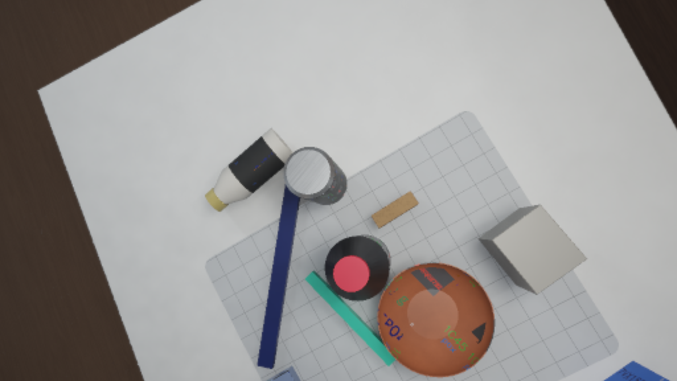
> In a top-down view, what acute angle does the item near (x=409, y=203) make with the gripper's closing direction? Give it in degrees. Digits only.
31
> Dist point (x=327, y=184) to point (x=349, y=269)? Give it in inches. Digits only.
4.1
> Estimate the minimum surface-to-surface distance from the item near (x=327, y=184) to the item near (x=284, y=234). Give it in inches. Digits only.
0.2
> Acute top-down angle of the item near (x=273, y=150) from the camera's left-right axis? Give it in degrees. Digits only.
39
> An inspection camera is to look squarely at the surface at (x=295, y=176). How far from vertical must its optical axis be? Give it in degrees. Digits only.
1
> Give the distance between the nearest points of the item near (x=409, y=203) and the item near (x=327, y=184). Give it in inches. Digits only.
1.7
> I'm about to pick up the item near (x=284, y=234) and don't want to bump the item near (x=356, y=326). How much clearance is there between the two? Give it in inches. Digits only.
1.0
